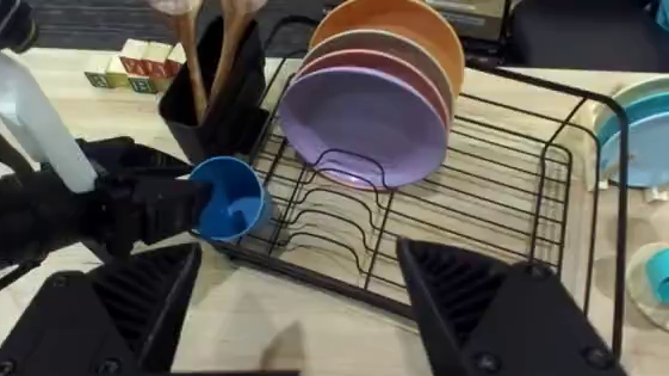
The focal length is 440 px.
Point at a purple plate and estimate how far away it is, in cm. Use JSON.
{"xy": [354, 112], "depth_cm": 45.1}
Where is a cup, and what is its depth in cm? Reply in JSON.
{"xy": [237, 209], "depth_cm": 46.6}
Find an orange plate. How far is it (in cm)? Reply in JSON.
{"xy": [408, 18], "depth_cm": 45.2}
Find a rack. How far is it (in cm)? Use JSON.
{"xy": [490, 207], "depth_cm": 52.0}
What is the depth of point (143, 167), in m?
0.347
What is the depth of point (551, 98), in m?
0.586
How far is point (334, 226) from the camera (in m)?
0.509
